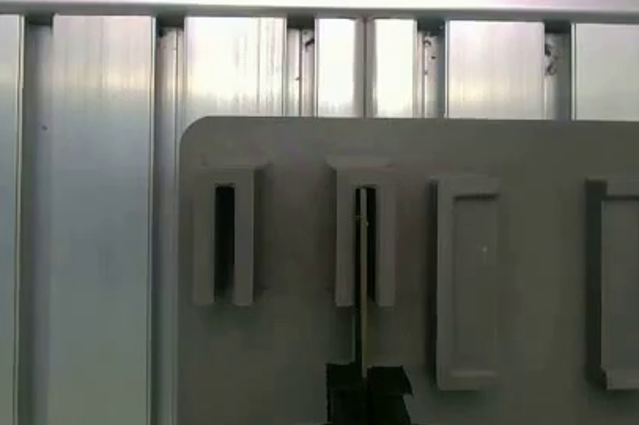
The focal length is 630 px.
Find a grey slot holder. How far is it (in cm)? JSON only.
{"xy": [627, 255], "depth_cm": 17.4}
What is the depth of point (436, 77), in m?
0.193
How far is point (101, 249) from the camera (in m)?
0.187
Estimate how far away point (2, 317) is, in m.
0.185
